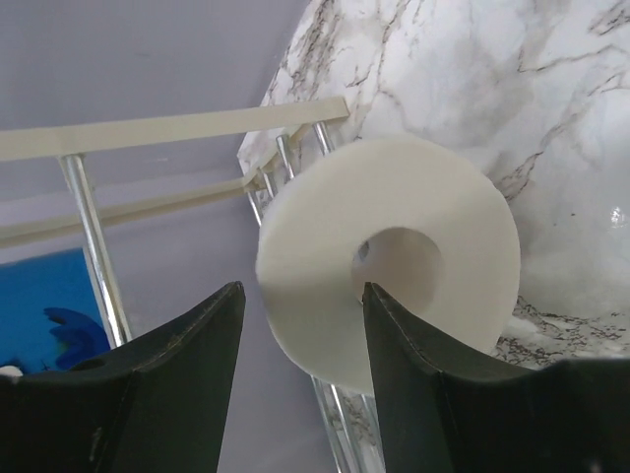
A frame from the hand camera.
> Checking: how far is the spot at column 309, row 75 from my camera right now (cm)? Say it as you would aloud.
Thirty-three centimetres
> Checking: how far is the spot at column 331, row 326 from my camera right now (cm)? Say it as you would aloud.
Fifteen centimetres
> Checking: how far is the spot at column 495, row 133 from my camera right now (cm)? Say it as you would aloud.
Twenty centimetres
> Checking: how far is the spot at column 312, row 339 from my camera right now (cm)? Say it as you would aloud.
Sixteen centimetres
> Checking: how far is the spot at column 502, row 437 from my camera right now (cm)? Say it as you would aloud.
Five centimetres
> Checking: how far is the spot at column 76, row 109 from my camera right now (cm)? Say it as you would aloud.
Thirty-four centimetres
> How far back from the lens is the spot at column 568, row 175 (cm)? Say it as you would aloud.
Seventeen centimetres
